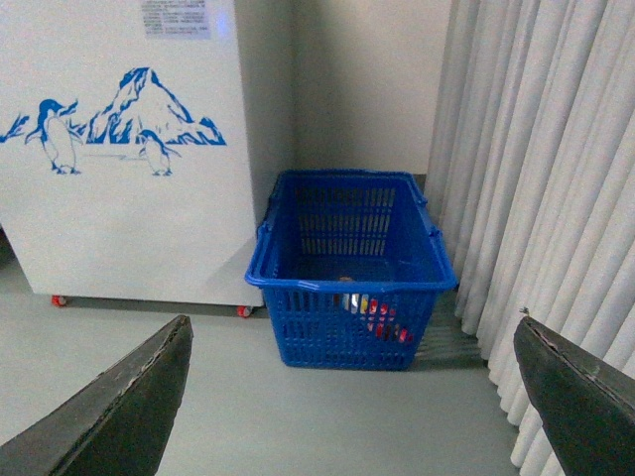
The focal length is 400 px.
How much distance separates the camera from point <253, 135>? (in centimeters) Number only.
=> 69.2
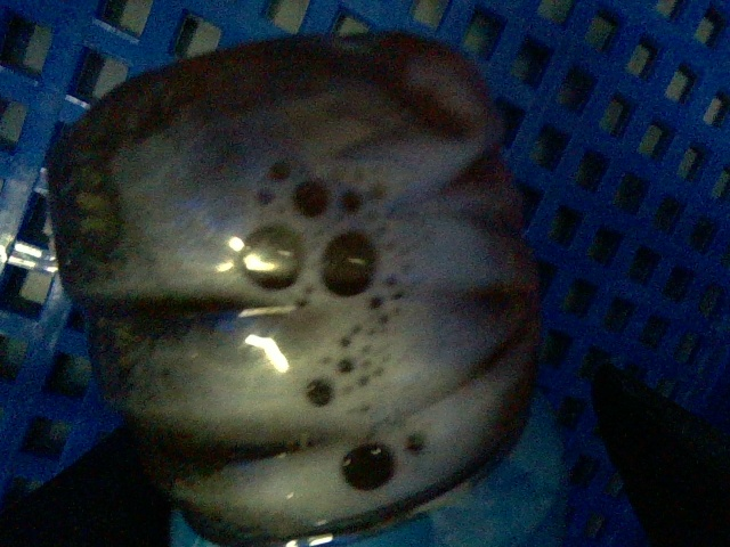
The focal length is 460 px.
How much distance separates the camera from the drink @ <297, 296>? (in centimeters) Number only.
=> 5.5
